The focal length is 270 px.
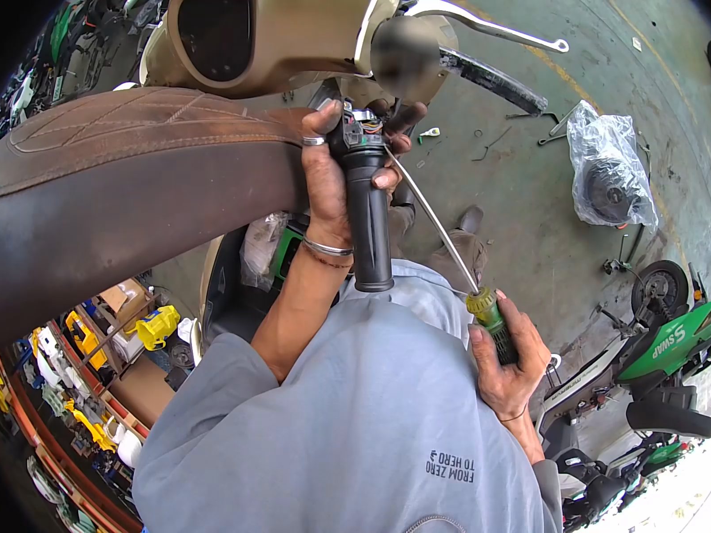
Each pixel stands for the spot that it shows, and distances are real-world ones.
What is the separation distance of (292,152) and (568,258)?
4.960 ft

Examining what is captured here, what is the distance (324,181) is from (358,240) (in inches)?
2.23

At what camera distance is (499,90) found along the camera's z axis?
16.9cm

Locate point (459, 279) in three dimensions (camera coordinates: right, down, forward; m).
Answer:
(0.235, 0.029, 0.585)

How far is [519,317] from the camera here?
0.214 metres

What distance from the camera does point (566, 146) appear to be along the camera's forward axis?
0.881 metres

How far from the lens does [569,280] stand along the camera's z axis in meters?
1.201

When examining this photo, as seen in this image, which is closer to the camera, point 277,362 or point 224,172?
point 224,172

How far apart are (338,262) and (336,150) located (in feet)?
0.354

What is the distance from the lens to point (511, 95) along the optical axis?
0.167 m

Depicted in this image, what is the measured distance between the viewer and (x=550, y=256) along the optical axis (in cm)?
115.4

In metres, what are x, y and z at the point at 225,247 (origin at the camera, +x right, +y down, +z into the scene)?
(-0.393, -0.058, 0.755)

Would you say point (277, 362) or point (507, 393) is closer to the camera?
point (507, 393)

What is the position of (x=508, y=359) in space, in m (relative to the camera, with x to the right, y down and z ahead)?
(0.152, 0.093, 0.231)

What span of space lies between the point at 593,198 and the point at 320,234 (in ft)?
4.416

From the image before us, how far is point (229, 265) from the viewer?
2.567 ft

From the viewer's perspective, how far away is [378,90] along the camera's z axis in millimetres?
627

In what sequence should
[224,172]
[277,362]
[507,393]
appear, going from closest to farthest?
[224,172]
[507,393]
[277,362]

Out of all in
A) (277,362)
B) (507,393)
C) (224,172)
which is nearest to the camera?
(224,172)

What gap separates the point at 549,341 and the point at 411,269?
154.1 centimetres

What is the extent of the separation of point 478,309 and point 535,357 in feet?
0.252

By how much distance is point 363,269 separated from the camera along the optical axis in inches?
8.98
